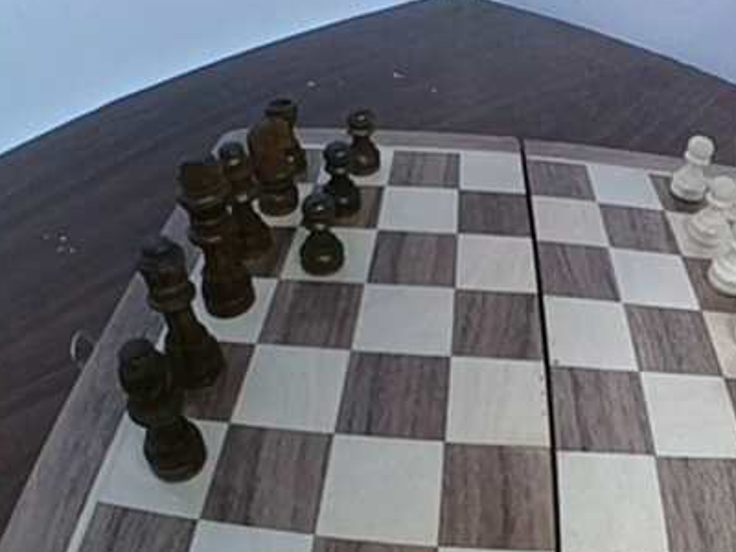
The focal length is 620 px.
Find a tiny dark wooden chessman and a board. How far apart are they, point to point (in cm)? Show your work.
Tiny dark wooden chessman: pixel (173, 446), depth ≈ 14.7 cm
Board: pixel (484, 427), depth ≈ 16.4 cm
Gap across the image ≈ 8.0 cm
Depth gap = 16.4 - 14.7 = 1.7 cm
Straight-line distance = sqrt(gap across the image^2 + depth gap^2) = sqrt(8.0^2 + 1.7^2) = 8.2 cm
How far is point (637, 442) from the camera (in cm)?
15.9
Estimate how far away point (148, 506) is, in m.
0.148
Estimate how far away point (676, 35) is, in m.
0.465
